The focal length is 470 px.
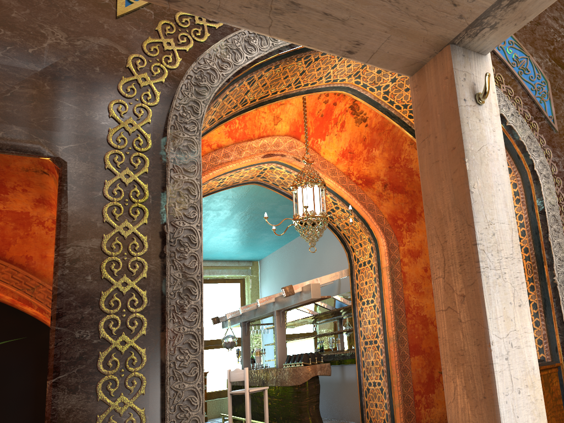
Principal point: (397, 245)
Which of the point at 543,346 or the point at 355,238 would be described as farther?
the point at 355,238

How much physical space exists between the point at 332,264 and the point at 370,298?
271cm

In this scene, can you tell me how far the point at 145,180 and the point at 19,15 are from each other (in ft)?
3.91

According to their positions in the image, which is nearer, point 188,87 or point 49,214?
point 188,87

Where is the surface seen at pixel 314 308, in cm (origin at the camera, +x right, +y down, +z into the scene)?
(-189, 151, 1113)

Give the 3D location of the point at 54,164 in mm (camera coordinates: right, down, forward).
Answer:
(-2030, -475, 2782)

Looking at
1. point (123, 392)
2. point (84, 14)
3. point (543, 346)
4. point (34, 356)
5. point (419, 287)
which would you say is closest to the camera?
point (123, 392)

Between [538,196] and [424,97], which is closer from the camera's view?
[424,97]

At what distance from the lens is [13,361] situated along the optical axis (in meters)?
5.52

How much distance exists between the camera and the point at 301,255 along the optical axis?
39.4 ft

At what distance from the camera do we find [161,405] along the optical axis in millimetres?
2782

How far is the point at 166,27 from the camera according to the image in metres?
3.31

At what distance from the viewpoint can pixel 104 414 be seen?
2.61 m

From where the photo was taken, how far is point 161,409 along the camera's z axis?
2.78 metres

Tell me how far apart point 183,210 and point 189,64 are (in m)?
1.13

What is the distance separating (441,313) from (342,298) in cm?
849

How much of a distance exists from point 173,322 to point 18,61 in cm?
180

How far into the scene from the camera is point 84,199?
2.80 metres

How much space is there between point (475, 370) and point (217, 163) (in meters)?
5.96

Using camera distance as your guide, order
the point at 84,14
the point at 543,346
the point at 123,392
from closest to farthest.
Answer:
the point at 123,392 → the point at 84,14 → the point at 543,346

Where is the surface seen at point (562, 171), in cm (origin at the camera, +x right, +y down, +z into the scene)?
(202, -89, 571)

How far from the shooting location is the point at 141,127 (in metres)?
3.07

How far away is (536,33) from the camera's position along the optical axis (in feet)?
20.0
